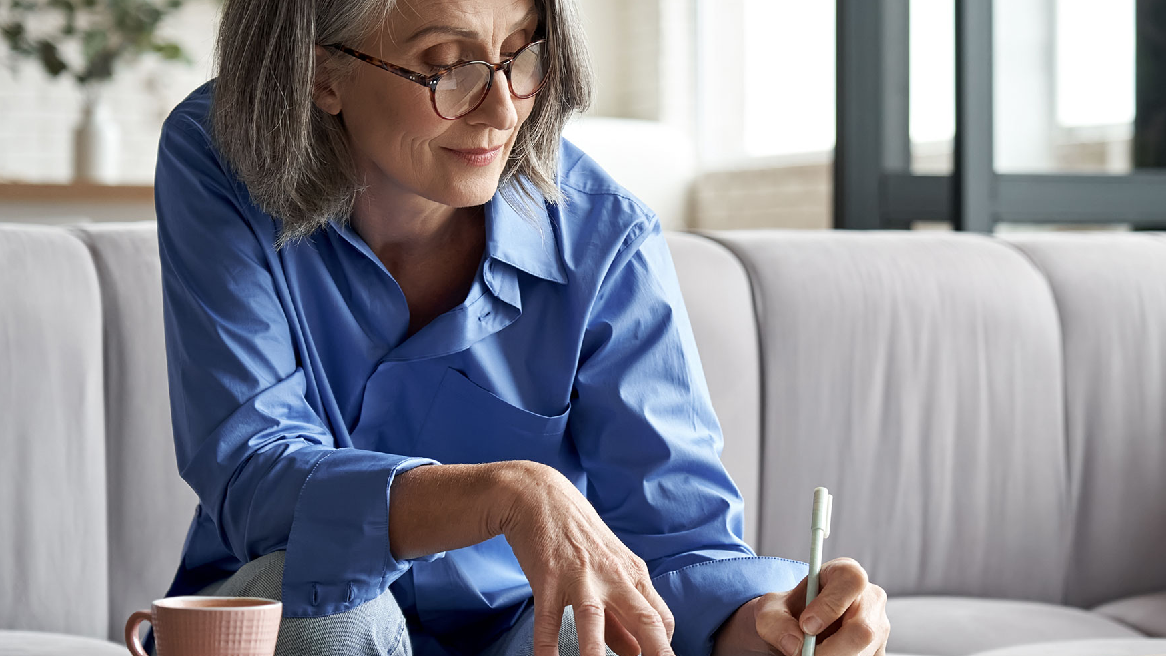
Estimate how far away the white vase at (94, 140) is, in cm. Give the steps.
Edge pixels: (97, 85), (96, 183)
Actual size ≈ 28.8 cm
Size in pixels = √((97 − 96)² + (183 − 85)²) = 98 px
Focal length ≈ 3060 px
Depth = focal length × actual size ÷ size in pixels = 3060 × 28.8 ÷ 98 = 899.3 cm
